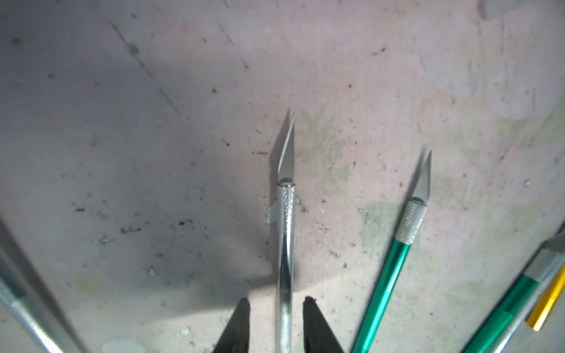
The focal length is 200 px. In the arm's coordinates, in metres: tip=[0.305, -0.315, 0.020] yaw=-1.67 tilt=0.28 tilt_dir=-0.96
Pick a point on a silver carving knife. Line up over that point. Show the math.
Silver carving knife: at (286, 244)
Going straight down, the gripper lands at: (275, 296)
Offset right in the image ≈ 0.004 m
Offset up in the image ≈ 0.027 m
Image right, in the arm's axes = (cos(yaw), sin(yaw)) = (cos(-1.67), sin(-1.67)) = (-0.099, -0.995)
Image up, in the arm's axes = (-sin(yaw), cos(yaw)) = (0.995, -0.099)
Move = offset right · image right + offset up · image up = 0.004 · (-0.099, -0.995) + 0.027 · (0.995, -0.099) = (0.026, -0.007) m
New position = tip + move = (0.305, -0.315) + (0.026, -0.007) = (0.331, -0.322) m
Length of the move = √(0.026² + (-0.007)²) = 0.027 m
Already lined up (within 0.02 m)? 0.027 ≥ 0.02, so no
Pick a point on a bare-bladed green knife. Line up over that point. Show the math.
Bare-bladed green knife: at (395, 268)
Going straight down, the gripper lands at: (275, 296)
Offset right in the image ≈ 0.061 m
Offset up in the image ≈ 0.009 m
Image right, in the arm's axes = (cos(yaw), sin(yaw)) = (cos(-1.67), sin(-1.67)) = (-0.099, -0.995)
Image up, in the arm's axes = (-sin(yaw), cos(yaw)) = (0.995, -0.099)
Move = offset right · image right + offset up · image up = 0.061 · (-0.099, -0.995) + 0.009 · (0.995, -0.099) = (0.003, -0.062) m
New position = tip + move = (0.305, -0.315) + (0.003, -0.062) = (0.308, -0.377) m
Length of the move = √(0.003² + (-0.062)²) = 0.062 m
Already lined up (within 0.02 m)? 0.062 ≥ 0.02, so no
